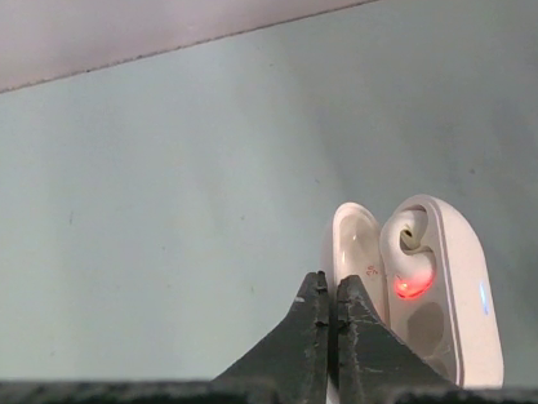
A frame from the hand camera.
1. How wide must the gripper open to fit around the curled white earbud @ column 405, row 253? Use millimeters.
13 mm
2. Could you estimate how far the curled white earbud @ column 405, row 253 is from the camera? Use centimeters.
15.4 cm
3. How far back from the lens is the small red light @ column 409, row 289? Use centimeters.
14.8 cm
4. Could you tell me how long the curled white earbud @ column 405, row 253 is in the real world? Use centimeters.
2.4 cm
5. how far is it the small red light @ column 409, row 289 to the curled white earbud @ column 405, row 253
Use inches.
0.4 in
